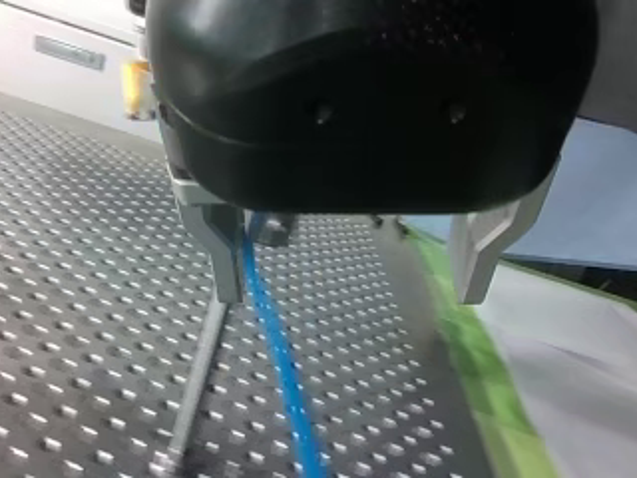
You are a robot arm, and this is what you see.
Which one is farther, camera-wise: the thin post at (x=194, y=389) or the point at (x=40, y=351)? The point at (x=40, y=351)
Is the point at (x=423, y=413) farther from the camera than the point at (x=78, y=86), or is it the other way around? The point at (x=78, y=86)
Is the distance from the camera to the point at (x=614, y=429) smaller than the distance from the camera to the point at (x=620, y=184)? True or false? True
